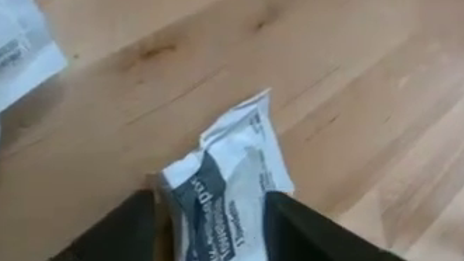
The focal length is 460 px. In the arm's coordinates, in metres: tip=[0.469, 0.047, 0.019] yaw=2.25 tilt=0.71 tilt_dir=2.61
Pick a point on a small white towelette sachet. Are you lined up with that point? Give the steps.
Small white towelette sachet: pixel (223, 204)
Going straight down, the gripper lands at: (192, 208)
Gap right in the image ≈ 0.012 m
Gap up in the image ≈ -0.001 m
Image right, in the arm's axes = (cos(yaw), sin(yaw)) = (cos(2.25), sin(2.25)) = (-0.628, 0.778)
Image up, in the arm's axes = (-sin(yaw), cos(yaw)) = (-0.778, -0.628)
Move = gap right * image right + gap up * image up = 0.012 * (-0.628, 0.778) + (-0.001) * (-0.778, -0.628) = (-0.007, 0.010) m
Target = tip + move = (0.469, 0.047) + (-0.007, 0.010) = (0.462, 0.057) m
Distance to move = sqrt((-0.007)^2 + 0.010^2) = 0.012 m
Lined up (within 0.02 m)? 0.012 < 0.02, so yes
